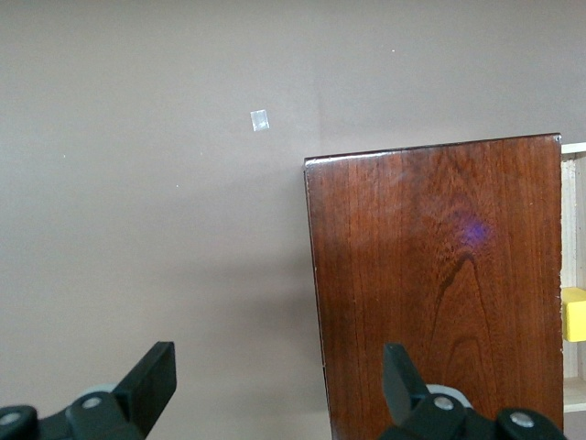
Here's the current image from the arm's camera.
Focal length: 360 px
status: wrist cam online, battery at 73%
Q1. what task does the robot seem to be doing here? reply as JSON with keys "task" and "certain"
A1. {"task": "possibly opening or closing a cabinet door, or reaching for an item inside", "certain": false}

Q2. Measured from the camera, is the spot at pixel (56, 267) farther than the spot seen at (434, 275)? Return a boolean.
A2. true

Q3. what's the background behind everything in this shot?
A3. It's a plain greyish wall with a small pale patch stuck on it.

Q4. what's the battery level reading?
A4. The battery is at 73%.

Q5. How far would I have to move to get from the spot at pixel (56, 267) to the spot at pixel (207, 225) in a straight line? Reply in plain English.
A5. Best guess: 26.2 cm.

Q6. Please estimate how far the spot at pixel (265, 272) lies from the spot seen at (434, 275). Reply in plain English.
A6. Best guess: 29.0 cm.

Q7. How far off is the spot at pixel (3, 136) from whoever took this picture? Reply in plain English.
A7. Roughly 55.6 cm.

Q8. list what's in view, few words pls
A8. dark wood panel, yellow block, pale shelving, grey wall, black gripper fingers

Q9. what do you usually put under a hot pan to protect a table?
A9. a trivet

